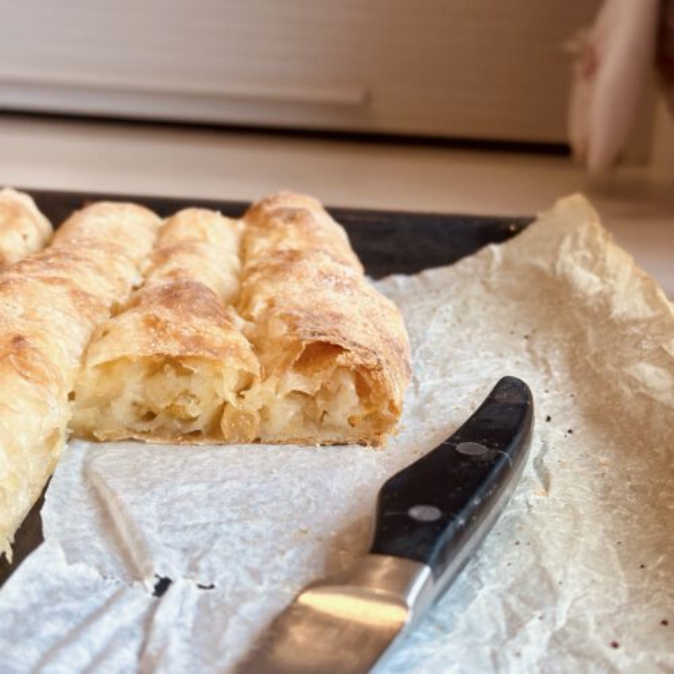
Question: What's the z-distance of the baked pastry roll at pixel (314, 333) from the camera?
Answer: 69.2 centimeters

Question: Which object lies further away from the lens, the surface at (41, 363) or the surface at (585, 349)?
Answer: the surface at (585, 349)

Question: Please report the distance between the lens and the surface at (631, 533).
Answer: 63.5 centimeters

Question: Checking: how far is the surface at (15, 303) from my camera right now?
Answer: 70.1 centimeters

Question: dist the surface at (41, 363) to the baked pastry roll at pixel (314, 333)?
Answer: 10.6 centimeters

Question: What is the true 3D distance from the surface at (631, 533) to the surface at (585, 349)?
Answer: 15.8 centimeters

